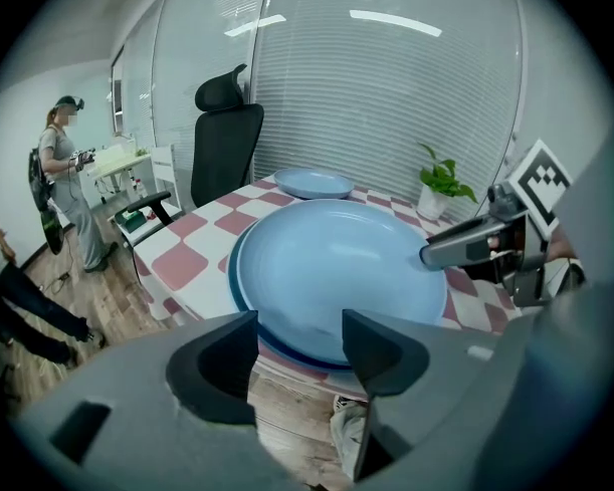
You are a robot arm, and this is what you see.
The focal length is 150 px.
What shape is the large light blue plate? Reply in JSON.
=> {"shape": "round"}
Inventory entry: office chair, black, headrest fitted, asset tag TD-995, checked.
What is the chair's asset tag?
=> TD-995
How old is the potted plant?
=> The photo can't show how old the plant is.
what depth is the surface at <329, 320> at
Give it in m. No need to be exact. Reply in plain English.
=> Somewhere near 0.15 meters.
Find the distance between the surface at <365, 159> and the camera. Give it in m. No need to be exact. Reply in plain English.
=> About 0.52 meters from the camera.
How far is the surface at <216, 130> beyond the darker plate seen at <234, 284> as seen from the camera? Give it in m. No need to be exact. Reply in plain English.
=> 0.36 meters more distance.
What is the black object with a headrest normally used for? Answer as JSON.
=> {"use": "sitting"}
